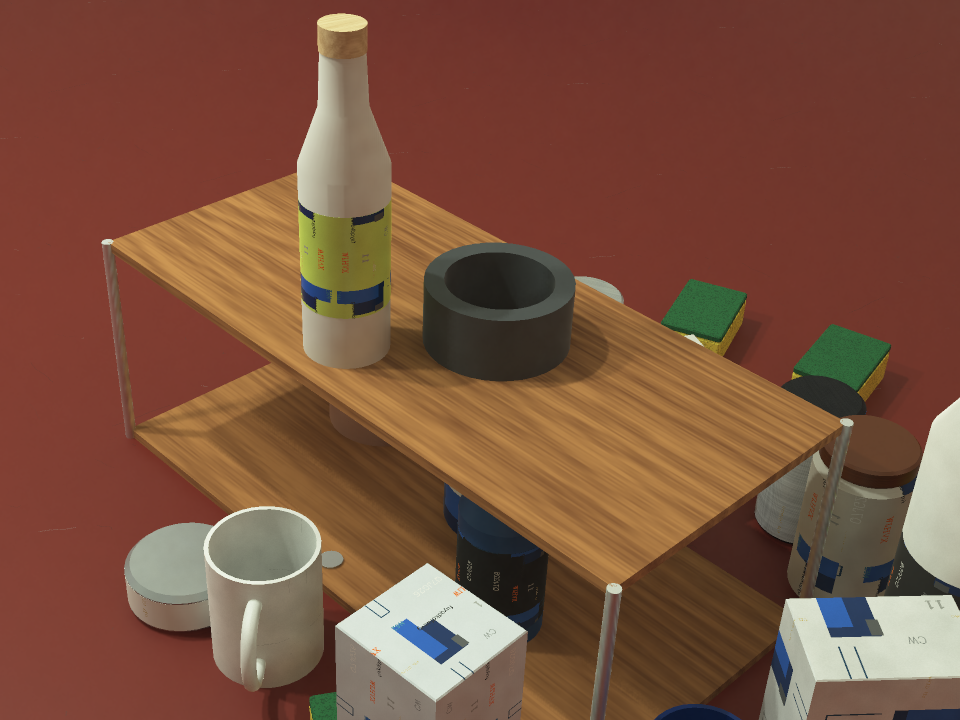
[INFO] camera depth of the bottle seen at column 344, row 208: 876 millimetres
[INFO] the coin seen at column 331, row 559 depth value: 1046 millimetres
[INFO] the jar seen at column 858, row 510 depth from viewpoint: 970 millimetres
[INFO] depth of the sponge seen at column 707, row 314: 1307 millimetres
[INFO] pixel column 399, row 236 depth: 1097 millimetres
[INFO] depth to pixel column 275, row 514: 962 millimetres
[INFO] pixel column 389, row 442 depth: 889 millimetres
[INFO] farthest of pixel column 314, row 460 and pixel column 808, row 574: Pixel column 314, row 460
